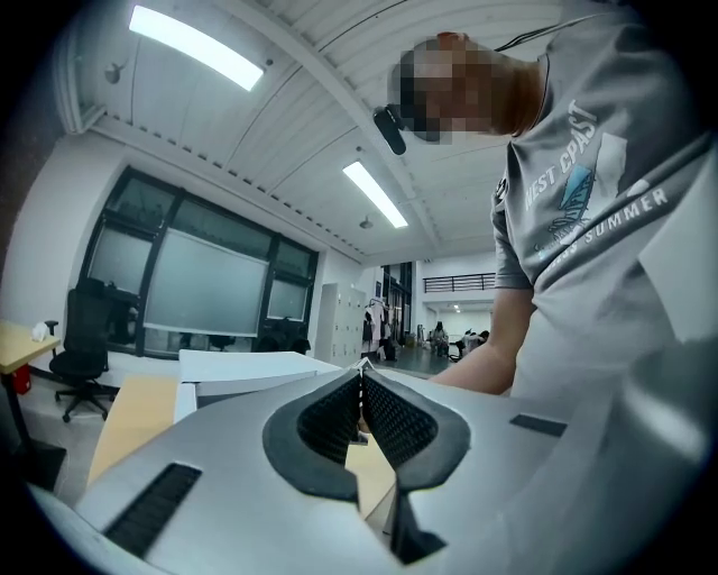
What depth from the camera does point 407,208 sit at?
7.971ft

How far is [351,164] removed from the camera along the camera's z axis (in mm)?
1347

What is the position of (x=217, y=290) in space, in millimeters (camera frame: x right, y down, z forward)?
(-2104, 33, 2061)

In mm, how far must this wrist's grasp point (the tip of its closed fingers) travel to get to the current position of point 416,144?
2074

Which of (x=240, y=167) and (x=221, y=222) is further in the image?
(x=221, y=222)

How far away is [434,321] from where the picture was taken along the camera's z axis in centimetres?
575.0

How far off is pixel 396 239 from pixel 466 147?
223.7 centimetres

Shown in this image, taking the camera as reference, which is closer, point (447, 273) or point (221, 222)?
point (221, 222)

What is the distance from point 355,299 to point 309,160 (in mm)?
2440

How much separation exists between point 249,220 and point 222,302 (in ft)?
4.591

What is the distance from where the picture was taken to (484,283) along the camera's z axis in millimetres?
4561

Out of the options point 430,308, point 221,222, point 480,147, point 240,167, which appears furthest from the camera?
point 430,308

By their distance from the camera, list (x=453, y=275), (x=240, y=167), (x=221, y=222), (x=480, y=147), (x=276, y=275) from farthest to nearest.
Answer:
(x=453, y=275) > (x=276, y=275) > (x=221, y=222) > (x=240, y=167) > (x=480, y=147)

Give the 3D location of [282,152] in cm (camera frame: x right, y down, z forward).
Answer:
(-89.9, -156.9, 154.3)

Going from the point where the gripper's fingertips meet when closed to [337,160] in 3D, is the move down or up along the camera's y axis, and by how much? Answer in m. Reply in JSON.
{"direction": "up", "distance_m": 1.535}

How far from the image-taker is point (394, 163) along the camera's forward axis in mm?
1458

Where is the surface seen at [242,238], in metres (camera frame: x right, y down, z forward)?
(-1.947, -0.822, 2.431)

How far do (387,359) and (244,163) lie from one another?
482.0cm

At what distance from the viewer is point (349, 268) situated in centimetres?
396.7

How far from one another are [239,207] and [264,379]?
8.990ft

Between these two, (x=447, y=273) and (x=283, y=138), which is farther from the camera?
(x=447, y=273)

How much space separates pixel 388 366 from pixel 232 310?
3.246 m

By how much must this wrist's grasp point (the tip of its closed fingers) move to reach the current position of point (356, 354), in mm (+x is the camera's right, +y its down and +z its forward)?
(-88, 1283, 3168)

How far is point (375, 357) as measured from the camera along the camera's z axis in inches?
164.66

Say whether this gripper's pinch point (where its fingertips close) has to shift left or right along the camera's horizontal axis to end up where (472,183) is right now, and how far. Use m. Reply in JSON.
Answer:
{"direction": "right", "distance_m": 1.428}

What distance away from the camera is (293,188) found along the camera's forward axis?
2145 millimetres

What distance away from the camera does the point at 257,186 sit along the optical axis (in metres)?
2.081
